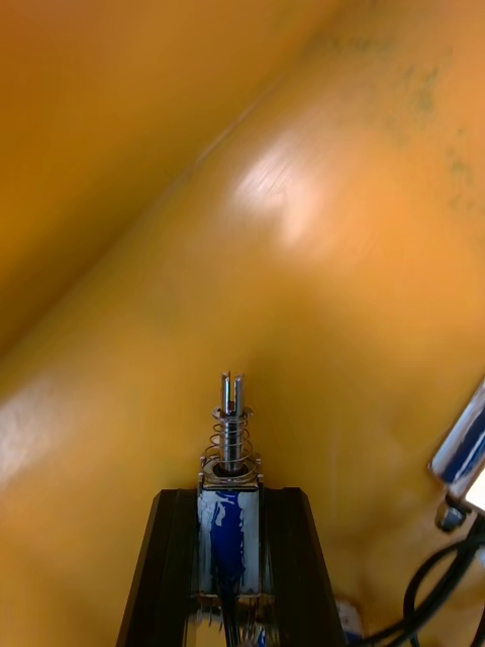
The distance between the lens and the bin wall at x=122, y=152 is 69 millimeters.
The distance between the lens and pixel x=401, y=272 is 95 millimeters.
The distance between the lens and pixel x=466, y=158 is 91 millimeters.
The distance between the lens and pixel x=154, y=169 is 83 millimeters.
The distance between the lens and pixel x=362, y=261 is 96 millimeters.
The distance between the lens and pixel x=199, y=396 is 103 millimeters.
